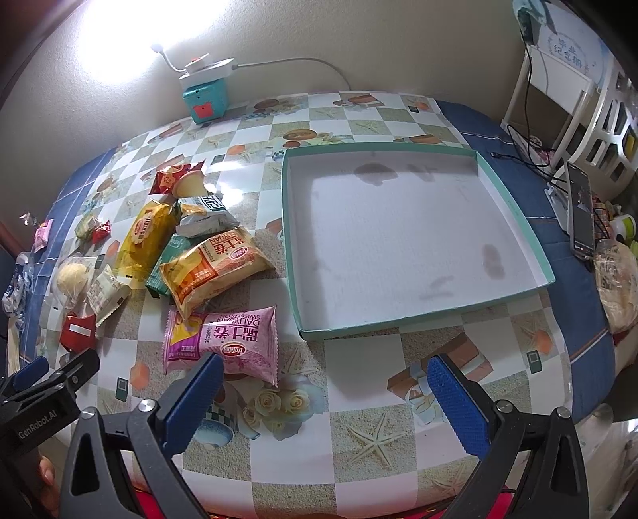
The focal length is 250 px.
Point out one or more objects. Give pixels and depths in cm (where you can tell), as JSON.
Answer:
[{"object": "bagged bread", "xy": [616, 280]}, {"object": "phone", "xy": [580, 210]}, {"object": "empty teal-rimmed box lid", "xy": [514, 208], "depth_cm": 24.0}, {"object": "pink Swiss-roll pack", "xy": [221, 339], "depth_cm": 16.7}]

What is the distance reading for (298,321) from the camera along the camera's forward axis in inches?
7.17

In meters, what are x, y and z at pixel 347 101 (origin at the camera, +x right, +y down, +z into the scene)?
(0.050, -0.367, 0.401)

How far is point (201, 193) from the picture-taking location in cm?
26.5

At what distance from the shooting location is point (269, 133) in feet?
1.15

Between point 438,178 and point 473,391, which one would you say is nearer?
point 473,391

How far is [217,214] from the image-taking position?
0.741 ft

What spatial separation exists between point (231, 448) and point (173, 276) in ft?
0.50

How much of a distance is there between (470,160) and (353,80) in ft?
1.07

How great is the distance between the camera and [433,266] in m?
0.23

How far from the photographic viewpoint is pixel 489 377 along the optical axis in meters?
0.18

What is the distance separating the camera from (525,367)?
0.573 feet

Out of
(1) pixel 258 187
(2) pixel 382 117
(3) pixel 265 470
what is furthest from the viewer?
(2) pixel 382 117

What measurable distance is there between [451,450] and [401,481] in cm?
4.9

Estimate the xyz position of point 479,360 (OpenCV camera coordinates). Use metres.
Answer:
(0.145, 0.074, 0.186)

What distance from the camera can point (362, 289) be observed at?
222 millimetres

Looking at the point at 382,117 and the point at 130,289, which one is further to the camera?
the point at 382,117

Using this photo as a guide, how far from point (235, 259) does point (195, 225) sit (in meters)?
0.06
